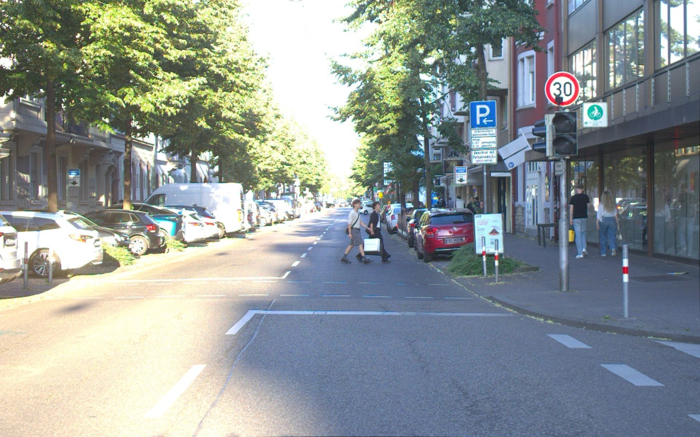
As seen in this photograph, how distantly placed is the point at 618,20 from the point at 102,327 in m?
23.4

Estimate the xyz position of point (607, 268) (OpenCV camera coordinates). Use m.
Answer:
(5.69, 1.18, 27.36)

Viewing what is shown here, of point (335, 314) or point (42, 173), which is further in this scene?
point (42, 173)

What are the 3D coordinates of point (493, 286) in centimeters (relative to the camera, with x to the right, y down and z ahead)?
(279, 137, 2387)

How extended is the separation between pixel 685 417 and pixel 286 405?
291cm

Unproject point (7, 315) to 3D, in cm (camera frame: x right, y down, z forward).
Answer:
(-478, 142, 1755)

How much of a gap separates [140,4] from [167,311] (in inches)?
690

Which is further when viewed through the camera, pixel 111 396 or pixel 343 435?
pixel 111 396

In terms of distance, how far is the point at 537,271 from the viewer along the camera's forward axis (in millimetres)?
27284

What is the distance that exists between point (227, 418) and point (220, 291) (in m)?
13.6

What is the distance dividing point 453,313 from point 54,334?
19.4 feet

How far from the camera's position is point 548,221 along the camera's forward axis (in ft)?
158

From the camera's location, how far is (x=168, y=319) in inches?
662

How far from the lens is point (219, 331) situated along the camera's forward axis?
1489cm

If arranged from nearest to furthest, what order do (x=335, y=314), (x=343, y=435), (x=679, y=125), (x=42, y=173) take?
(x=343, y=435)
(x=335, y=314)
(x=679, y=125)
(x=42, y=173)

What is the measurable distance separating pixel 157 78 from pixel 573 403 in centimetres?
2639

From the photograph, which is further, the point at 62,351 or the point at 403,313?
the point at 403,313

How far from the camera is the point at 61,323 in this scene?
16281 mm

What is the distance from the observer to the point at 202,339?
13958mm

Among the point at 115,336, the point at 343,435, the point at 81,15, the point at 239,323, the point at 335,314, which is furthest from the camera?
the point at 81,15

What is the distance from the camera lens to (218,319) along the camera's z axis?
16.6 m

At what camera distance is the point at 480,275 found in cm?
2723

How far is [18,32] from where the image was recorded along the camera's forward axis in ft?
98.8
